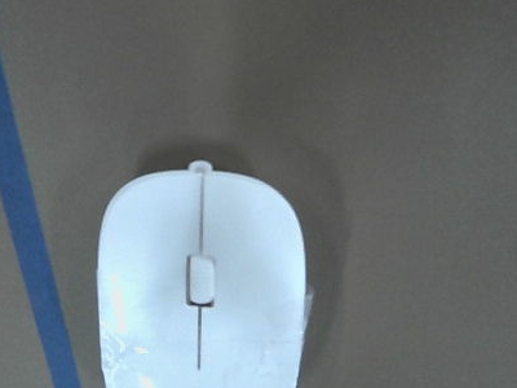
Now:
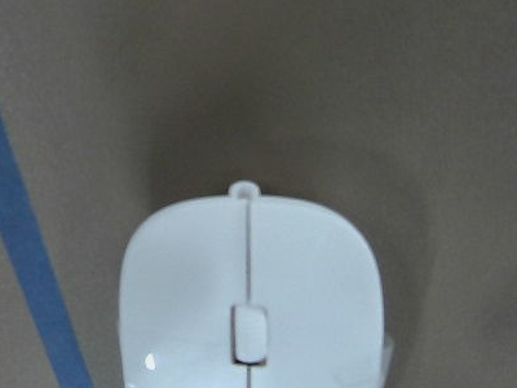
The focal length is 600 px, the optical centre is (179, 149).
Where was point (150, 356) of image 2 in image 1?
[121, 298]
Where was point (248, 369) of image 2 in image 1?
[199, 309]
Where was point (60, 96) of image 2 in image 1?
[59, 87]
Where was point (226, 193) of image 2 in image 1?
[187, 168]
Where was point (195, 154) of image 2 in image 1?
[164, 138]
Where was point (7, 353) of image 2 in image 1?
out of view
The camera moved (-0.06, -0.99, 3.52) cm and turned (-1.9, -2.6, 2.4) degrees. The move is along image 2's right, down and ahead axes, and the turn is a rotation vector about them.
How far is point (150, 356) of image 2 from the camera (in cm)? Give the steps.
Match in image 1: (121, 298)
Lens distortion: small
Without the rotation = (121, 298) rotated by (1.9, 2.6, -2.4) degrees = (155, 278)
Disparity in y = 278 − 356 = -78 px
Pixels from centre = 278 − 149 = 129 px
Depth = (focal length × move down − pixels from centre × move ahead) / disparity = (600 × (-0.99) − 129 × 3.52) / (-78) = (-594 − 454.08) / (-78) = -1048.08 / (-78) = 13.4 cm
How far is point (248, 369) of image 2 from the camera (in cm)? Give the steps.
Match in image 1: (199, 309)
Lens distortion: small
Without the rotation = (199, 309) rotated by (1.9, 2.6, -2.4) degrees = (232, 287)
Disparity in y = 287 − 369 = -82 px
Pixels from centre = 287 − 149 = 138 px
Depth = (focal length × move down − pixels from centre × move ahead) / disparity = (600 × (-0.99) − 138 × 3.52) / (-82) = (-594 − 485.76) / (-82) = -1079.76 / (-82) = 13.2 cm
